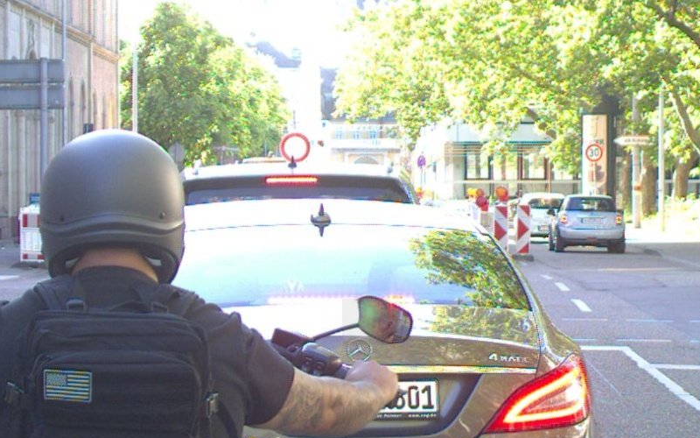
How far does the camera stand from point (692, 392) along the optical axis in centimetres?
2159

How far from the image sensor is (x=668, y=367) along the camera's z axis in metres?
24.7

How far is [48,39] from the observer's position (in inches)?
2914

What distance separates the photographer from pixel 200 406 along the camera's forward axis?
15.9 feet

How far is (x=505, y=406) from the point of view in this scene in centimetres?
974

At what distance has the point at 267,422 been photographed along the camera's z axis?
5.17 m
